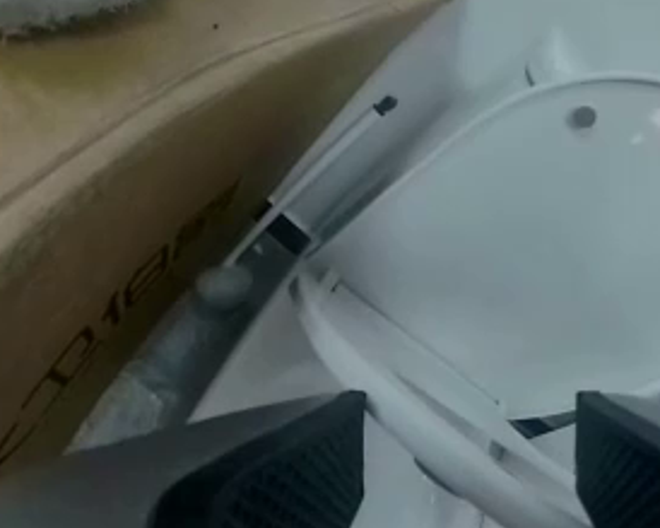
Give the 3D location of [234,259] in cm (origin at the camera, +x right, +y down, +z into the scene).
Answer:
(-19.2, -0.8, 77.3)

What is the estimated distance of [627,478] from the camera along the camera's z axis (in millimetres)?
55

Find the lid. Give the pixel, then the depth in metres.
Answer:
(572, 220), 0.233 metres

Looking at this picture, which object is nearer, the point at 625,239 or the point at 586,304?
the point at 625,239

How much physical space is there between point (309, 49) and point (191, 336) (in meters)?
0.676

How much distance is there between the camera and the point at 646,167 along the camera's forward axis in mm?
178

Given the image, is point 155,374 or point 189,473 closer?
point 189,473

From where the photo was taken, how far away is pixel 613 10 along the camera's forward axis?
0.260m

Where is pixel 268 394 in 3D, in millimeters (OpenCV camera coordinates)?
(-61, 122, 356)

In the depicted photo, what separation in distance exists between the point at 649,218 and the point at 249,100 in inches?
11.13

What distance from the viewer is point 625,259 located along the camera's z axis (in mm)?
231

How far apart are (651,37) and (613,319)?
333 mm

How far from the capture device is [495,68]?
0.388m

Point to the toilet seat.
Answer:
(352,343)

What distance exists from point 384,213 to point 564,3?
0.324m

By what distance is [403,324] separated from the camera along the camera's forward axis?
411 mm

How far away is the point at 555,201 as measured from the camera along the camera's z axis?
229 millimetres

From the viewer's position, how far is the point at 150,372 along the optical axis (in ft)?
2.278

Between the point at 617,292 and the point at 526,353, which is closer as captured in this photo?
the point at 617,292
